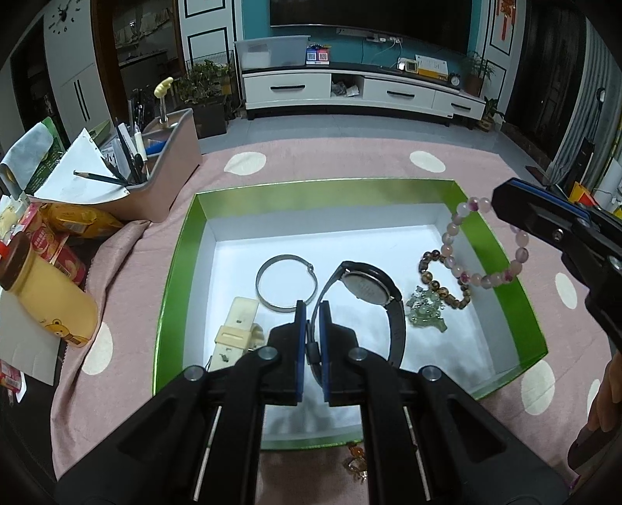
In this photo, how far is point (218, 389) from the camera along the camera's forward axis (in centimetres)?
6.4

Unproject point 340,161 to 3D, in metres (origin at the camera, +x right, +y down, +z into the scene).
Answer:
(0.047, -0.136, 0.365)

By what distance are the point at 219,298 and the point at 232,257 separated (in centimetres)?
4.9

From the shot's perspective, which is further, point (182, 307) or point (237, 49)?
point (237, 49)

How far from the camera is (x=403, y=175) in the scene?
350mm

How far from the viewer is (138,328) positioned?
0.188 m

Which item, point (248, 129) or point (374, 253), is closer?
point (374, 253)

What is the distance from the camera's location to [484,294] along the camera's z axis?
7.36 inches

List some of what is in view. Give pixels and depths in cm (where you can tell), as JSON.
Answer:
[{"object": "black watch", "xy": [366, 289], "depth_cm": 13.0}, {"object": "silver bangle", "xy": [286, 284]}, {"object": "cream strap", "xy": [237, 334], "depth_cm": 13.8}, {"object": "green box", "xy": [175, 272], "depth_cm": 15.6}, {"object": "pen organiser", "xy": [171, 187], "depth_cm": 29.5}, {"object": "brown bead bracelet", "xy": [447, 286]}]

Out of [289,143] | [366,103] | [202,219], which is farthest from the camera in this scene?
[366,103]

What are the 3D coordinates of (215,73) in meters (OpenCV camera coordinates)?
(-0.684, -1.238, 1.275)

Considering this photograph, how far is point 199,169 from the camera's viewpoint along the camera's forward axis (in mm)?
360

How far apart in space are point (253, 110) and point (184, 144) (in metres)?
1.459

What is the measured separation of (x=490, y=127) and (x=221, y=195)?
2698 millimetres

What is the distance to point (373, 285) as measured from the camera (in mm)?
124

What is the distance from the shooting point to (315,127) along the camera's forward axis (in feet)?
4.742

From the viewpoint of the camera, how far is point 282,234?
0.259 meters

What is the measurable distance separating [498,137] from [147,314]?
2.901 meters
